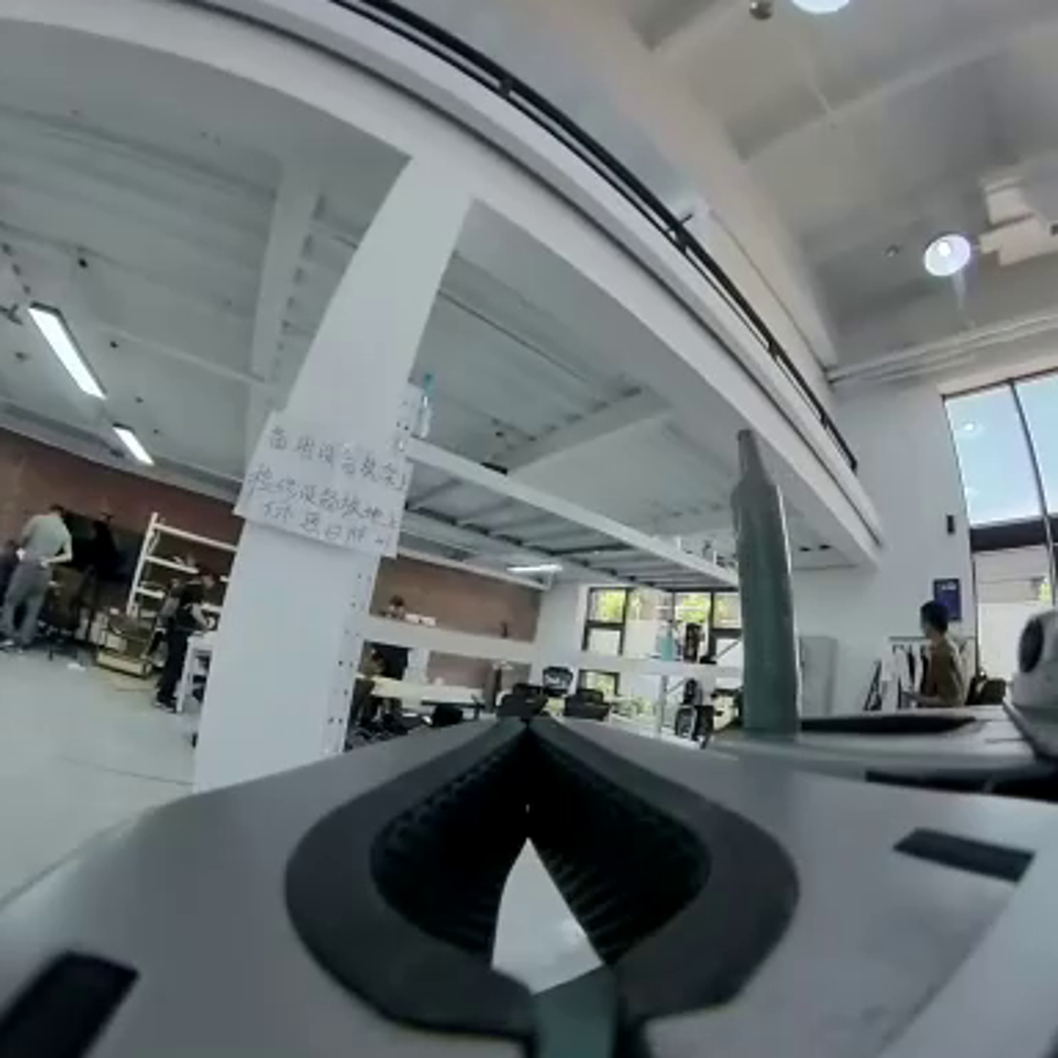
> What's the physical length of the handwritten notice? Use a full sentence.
Taking its longest dimension, the handwritten notice measures about 28.8 centimeters.
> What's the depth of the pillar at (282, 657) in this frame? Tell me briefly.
The scene depth at the pillar at (282, 657) is 64.0 centimeters.
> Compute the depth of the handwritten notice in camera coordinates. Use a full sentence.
The range from the camera to the handwritten notice is 70.0 centimeters.
